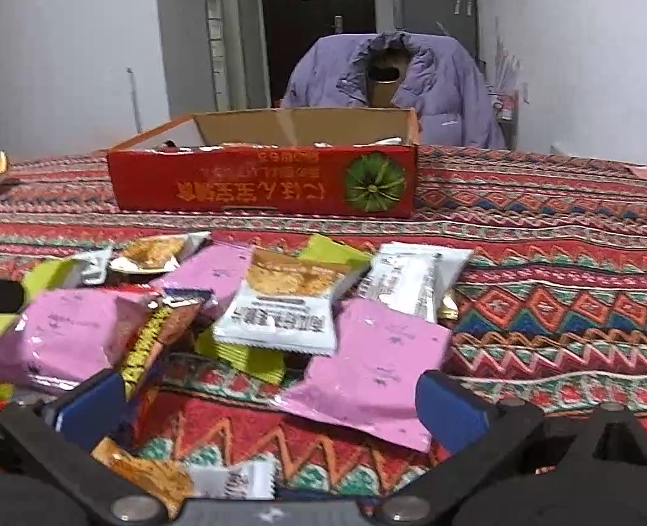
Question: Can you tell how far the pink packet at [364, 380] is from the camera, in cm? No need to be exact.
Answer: 21

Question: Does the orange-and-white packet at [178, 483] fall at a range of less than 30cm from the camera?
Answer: yes

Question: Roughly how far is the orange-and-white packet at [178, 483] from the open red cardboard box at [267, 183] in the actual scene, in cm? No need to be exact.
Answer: 32

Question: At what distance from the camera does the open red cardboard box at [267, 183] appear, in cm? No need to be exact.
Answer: 44

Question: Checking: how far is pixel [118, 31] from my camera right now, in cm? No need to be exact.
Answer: 252

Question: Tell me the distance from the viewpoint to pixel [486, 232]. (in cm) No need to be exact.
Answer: 40

